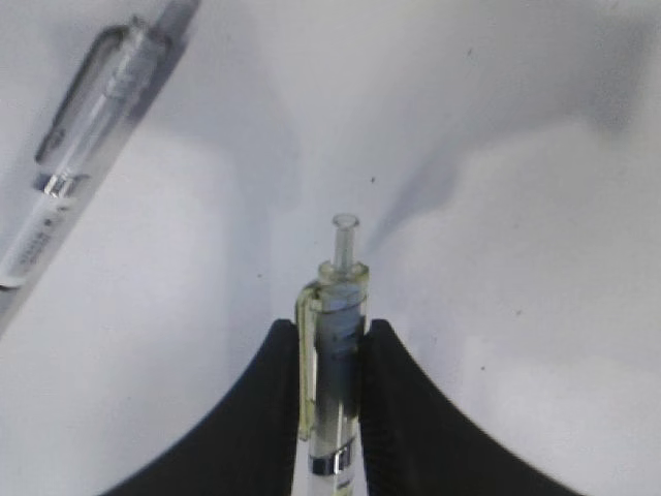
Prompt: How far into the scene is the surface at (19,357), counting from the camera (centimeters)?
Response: 16.6 centimeters.

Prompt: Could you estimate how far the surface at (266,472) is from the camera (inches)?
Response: 2.5 inches.

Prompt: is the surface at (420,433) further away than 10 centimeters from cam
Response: No.

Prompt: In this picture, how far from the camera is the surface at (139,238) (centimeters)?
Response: 15.0 centimeters.

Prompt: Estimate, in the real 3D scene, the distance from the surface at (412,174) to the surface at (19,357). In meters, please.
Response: 0.138 meters.

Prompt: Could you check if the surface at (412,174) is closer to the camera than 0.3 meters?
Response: Yes.

